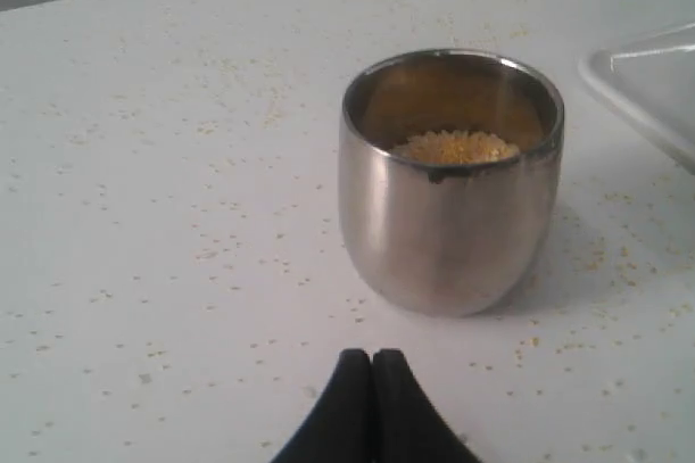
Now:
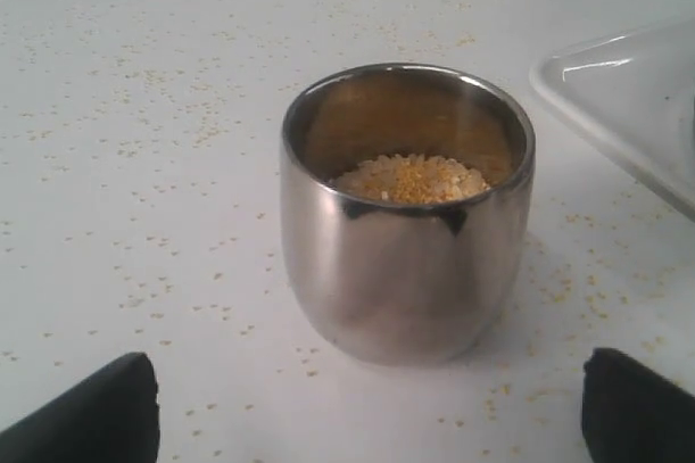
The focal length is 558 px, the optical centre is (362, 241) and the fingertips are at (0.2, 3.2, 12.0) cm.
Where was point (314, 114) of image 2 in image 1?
[371, 94]
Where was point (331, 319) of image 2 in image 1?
[378, 269]
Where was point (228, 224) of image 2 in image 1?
[290, 193]
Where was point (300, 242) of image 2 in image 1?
[354, 201]
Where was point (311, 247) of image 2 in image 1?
[362, 205]
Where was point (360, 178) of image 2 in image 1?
[409, 150]
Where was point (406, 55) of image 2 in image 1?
[459, 45]
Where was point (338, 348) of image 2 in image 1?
[384, 299]
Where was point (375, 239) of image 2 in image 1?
[419, 196]
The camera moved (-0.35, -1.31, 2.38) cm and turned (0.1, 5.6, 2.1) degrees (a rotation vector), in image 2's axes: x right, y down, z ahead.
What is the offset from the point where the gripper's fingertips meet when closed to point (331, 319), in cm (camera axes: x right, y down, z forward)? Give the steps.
Same point in image 1: (378, 269)
Lens distortion: small
Corrected for the turn = (378, 269) rotated by (-0.1, -5.6, -2.1) degrees = (324, 270)
Parallax in y = 270 − 319 = -49 px
Pixels from centre = 270 − 241 = 29 px
Depth = (focal length × move down − pixels from centre × move ahead) / parallax = (558 × (-1.31) − 29 × 2.38) / (-49) = (-730.98 − 69.02) / (-49) = -800 / (-49) = 16.3 cm
Right of the camera = (x − centre x) × depth / focal length = (331 − 362) × 16.3 / 558 = -0.9 cm
Down from the camera = (y − centre y) × depth / focal length = (319 − 241) × 16.3 / 558 = 2.3 cm
Offset = (right, down, depth) − fingertips = (-0.9, 2.3, 16.3) − (0.2, 3.2, 12.0) = (-1.1, -0.9, 4.3) cm
If I closed now, would that point be between the fingertips? no
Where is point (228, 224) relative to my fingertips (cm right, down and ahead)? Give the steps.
Same point in image 1: (290, 193)
Lens distortion: small
Corrected for the turn = (290, 193) rotated by (-0.1, -5.6, -2.1) degrees = (232, 197)
Parallax in y = 197 − 224 = -27 px
Pixels from centre = 197 − 241 = -44 px
Depth = (focal length × move down − pixels from centre × move ahead) / parallax = (558 × (-1.31) − (-44) × 2.38) / (-27) = (-730.98 − (-104.72)) / (-27) = -626.26 / (-27) = 23.2 cm
Right of the camera = (x − centre x) × depth / focal length = (228 − 362) × 23.2 / 558 = -5.6 cm
Down from the camera = (y − centre y) × depth / focal length = (224 − 241) × 23.2 / 558 = -0.7 cm
Offset = (right, down, depth) − fingertips = (-5.6, -0.7, 23.2) − (0.2, 3.2, 12.0) = (-5.8, -3.9, 11.2) cm
If I closed now, would that point be between the fingertips? no
